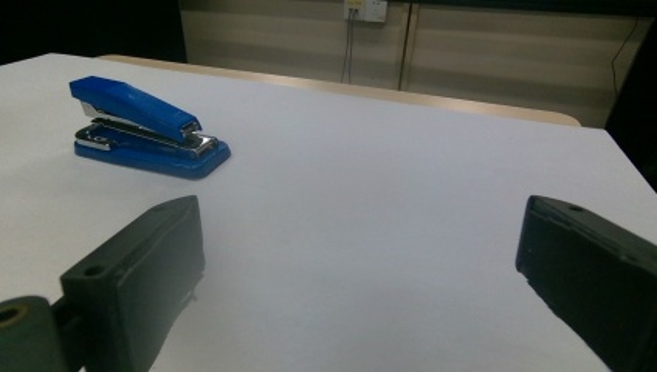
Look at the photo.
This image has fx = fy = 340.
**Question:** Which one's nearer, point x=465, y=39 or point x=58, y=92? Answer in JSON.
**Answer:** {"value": "point x=58, y=92"}

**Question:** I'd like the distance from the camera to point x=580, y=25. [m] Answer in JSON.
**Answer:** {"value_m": 1.207}

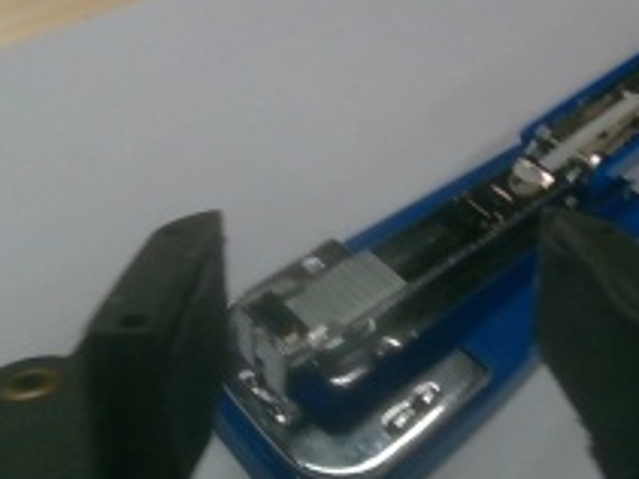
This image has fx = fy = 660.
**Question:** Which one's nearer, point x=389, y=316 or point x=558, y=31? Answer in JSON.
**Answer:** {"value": "point x=389, y=316"}

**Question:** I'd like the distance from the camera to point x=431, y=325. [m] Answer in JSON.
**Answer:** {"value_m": 0.144}

